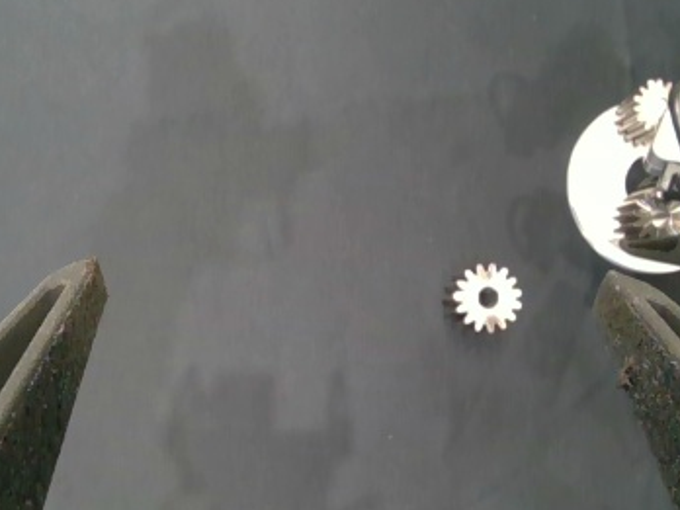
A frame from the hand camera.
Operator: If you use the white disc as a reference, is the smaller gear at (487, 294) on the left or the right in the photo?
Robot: left
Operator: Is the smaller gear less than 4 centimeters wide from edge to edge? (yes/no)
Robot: no
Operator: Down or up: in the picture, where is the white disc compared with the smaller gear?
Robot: up
